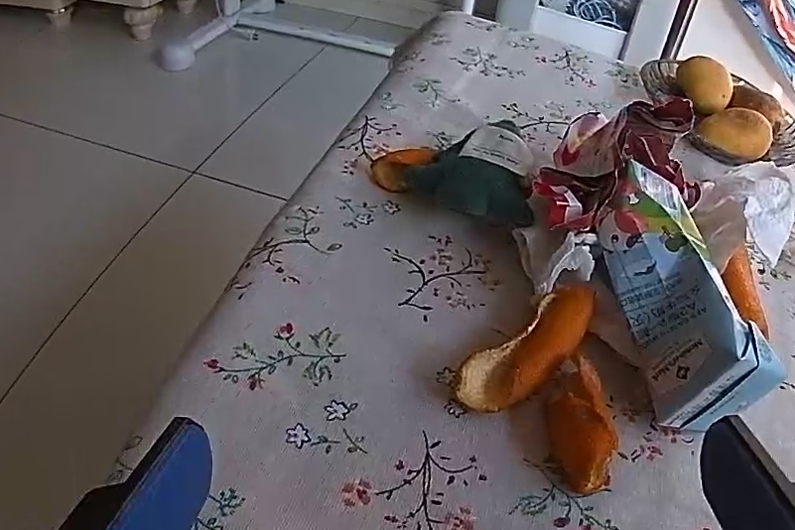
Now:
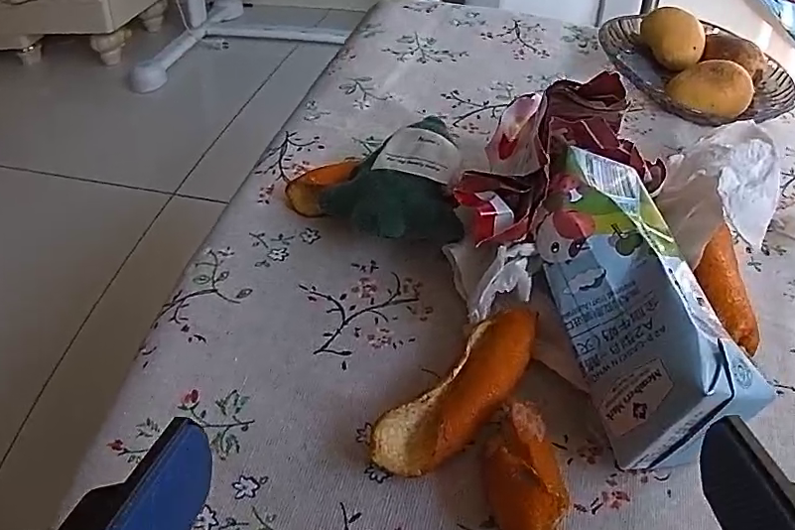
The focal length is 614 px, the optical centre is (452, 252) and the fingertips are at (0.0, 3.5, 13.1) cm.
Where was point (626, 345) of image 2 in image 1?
[672, 320]
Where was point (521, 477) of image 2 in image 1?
[586, 417]
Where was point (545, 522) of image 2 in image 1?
[601, 459]
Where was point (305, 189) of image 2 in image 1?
[389, 166]
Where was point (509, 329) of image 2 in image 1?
[571, 301]
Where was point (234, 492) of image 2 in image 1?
[326, 415]
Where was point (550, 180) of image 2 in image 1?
[616, 183]
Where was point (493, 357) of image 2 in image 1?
[558, 323]
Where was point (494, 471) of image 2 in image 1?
[558, 415]
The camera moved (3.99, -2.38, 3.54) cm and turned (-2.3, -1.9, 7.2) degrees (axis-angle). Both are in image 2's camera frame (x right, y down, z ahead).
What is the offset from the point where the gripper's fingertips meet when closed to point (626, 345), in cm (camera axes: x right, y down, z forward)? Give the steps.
Same point in image 1: (672, 320)
Lens distortion: small
Corrected for the turn = (672, 320) rotated by (2.3, 1.9, -7.2) degrees = (700, 266)
Shift in y = 266 − 345 = -79 px
Pixels from centre = 266 − 252 = 14 px
Depth = (focal length × move down − pixels from centre × move ahead) / shift = (614 × (-2.38) − 14 × 3.54) / (-79) = (-1461.32 − 49.56) / (-79) = -1510.88 / (-79) = 19.1 cm
Right of the camera ≈ 5.6 cm
Down from the camera ≈ 3.0 cm
From the fingertips = (right, down, depth) − fingertips = (5.6, 3.0, 19.1) − (0.0, 3.5, 13.1) = (5.6, -0.5, 6.0) cm
Between the fingers? no
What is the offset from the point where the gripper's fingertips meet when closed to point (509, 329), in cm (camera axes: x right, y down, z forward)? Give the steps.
Same point in image 1: (571, 301)
Lens distortion: small
Corrected for the turn = (571, 301) rotated by (2.3, 1.9, -7.2) degrees = (596, 260)
Shift in x = 596 − 509 = 87 px
Pixels from centre = 596 − 452 = 144 px
Depth = (focal length × move right − pixels from centre × move ahead) / shift = (614 × 3.99 − 144 × 3.54) / 87 = (2449.86 − 509.76) / 87 = 1940.1 / 87 = 22.3 cm
Right of the camera = (x − centre x) × depth / focal length = (509 − 452) × 22.3 / 614 = 2.1 cm
Down from the camera = (y − centre y) × depth / focal length = (329 − 252) × 22.3 / 614 = 2.8 cm
From the fingertips = (right, down, depth) − fingertips = (2.1, 2.8, 22.3) − (0.0, 3.5, 13.1) = (2.1, -0.7, 9.2) cm
Between the fingers? no
